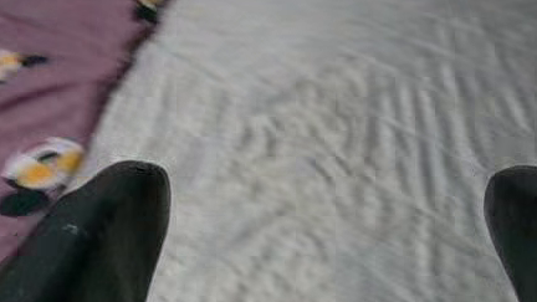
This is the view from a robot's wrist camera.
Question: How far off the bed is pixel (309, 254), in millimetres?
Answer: It's 0 millimetres up.

